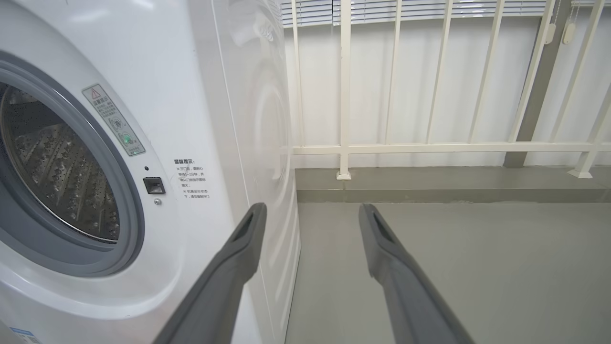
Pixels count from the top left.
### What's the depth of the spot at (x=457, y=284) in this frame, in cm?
About 61.9 centimetres.

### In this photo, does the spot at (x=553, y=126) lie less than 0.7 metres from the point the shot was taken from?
No.

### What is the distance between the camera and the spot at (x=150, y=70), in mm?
About 205 millimetres.

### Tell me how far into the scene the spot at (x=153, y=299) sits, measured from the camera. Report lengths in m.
About 0.345 metres.

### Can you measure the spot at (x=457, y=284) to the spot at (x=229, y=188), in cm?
About 68.0 centimetres.

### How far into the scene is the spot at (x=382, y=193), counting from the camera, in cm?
About 102.3 centimetres.

